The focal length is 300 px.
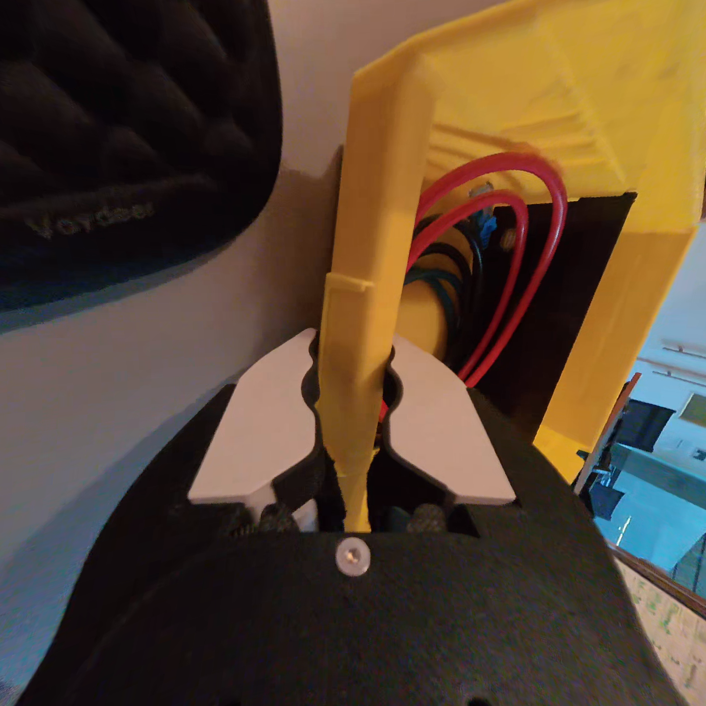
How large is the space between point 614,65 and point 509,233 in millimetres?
110

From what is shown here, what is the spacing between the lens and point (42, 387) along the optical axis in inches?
3.53

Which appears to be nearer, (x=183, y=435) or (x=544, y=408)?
(x=183, y=435)

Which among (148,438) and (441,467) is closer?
(441,467)

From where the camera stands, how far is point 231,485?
0.07 m

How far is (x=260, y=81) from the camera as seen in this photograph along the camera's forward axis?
84 millimetres

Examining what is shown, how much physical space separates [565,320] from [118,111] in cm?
22.0

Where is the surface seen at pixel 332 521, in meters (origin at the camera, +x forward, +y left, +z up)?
(0.123, 0.008, -0.070)

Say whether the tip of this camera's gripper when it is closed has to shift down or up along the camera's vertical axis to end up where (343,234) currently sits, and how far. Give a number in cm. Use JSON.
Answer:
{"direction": "up", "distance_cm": 3.4}

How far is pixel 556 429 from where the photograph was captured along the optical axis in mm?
306

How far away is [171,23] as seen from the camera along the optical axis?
2.70 inches

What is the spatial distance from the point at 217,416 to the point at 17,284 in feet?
0.18

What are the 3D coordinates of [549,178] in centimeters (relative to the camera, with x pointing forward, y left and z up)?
(12.8, -8.5, 7.5)

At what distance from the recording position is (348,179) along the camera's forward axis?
99 mm

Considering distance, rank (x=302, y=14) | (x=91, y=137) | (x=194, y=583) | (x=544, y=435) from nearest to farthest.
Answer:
(x=194, y=583) → (x=91, y=137) → (x=302, y=14) → (x=544, y=435)

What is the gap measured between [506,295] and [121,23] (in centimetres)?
20.3

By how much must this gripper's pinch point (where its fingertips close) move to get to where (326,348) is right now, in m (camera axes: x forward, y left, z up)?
(-0.027, 0.010, -0.007)

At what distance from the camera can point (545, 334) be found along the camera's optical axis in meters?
0.19

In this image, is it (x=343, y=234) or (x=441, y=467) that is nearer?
(x=441, y=467)

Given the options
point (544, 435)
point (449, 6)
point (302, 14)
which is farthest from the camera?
point (544, 435)

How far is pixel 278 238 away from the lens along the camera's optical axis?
4.82 inches

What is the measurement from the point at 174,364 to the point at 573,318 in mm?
213

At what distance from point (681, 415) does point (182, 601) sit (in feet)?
18.86

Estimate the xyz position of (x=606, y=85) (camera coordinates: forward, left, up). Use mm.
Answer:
(85, -72, 76)

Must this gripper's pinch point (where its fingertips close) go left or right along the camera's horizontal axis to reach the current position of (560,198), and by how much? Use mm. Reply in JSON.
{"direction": "right", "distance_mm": 98}

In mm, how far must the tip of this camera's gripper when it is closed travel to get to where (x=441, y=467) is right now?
86

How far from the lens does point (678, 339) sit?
3.54 metres
